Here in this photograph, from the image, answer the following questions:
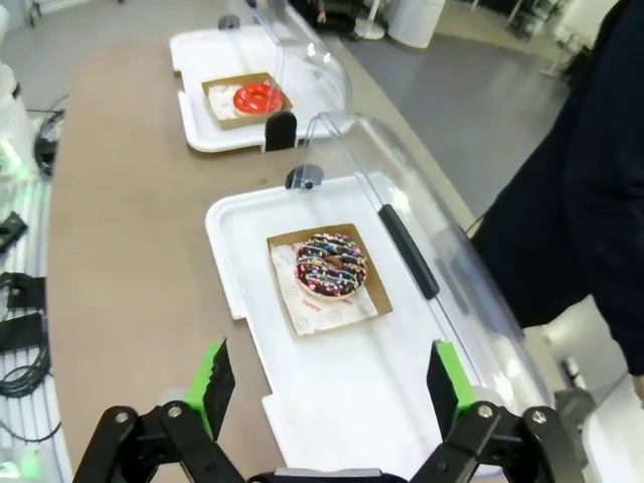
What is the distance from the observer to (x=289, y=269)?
0.48 meters

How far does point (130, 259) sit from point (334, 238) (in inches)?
11.19

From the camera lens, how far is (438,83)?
2.71 meters

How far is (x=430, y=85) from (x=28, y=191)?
2.80m

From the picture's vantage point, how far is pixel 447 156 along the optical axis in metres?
2.17

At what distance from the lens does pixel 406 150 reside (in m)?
0.43

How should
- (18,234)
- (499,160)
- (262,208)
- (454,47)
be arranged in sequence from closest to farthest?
(262,208)
(18,234)
(499,160)
(454,47)

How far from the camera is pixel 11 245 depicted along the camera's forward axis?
556 millimetres

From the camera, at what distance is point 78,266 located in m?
0.43

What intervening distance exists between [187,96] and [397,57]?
272.0cm

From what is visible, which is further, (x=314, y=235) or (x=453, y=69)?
(x=453, y=69)

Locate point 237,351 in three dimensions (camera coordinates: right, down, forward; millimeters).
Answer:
(-102, 124, 421)

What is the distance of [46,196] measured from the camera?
2.083ft

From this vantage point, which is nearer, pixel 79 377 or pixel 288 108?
pixel 79 377

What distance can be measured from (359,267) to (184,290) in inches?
9.07

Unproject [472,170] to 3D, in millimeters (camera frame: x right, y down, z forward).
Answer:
(956, -503, 2154)

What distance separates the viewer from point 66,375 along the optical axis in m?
0.35

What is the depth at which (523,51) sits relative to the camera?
3.94 m

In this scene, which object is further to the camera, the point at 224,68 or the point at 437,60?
the point at 437,60

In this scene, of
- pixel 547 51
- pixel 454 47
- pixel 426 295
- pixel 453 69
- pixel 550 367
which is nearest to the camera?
pixel 426 295

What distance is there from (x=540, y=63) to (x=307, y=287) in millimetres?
5241

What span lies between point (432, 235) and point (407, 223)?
0.03m

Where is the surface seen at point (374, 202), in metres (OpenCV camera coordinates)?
(0.049, -0.044, 0.339)
